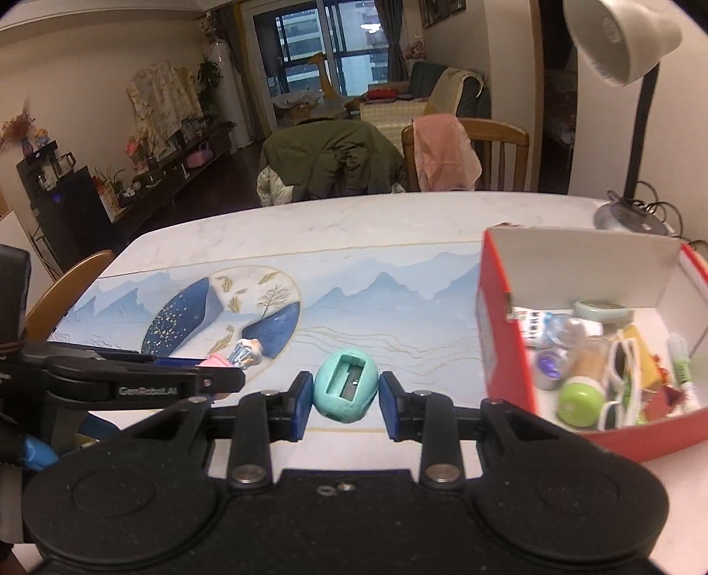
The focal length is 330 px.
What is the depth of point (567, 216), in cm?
48.8
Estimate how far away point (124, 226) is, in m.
2.30
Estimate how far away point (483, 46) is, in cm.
143.5
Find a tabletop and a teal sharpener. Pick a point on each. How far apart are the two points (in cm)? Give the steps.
Tabletop: at (354, 230), depth ~ 53.8 cm
Teal sharpener: at (346, 389), depth ~ 13.6 cm
Difference in the image plane ~ 15.6 cm
Depth difference = 53.8 - 13.6 = 40.2 cm
Total distance = sqrt(difference in the image plane**2 + depth difference**2) = sqrt(15.6**2 + 40.2**2) = 43.1 cm
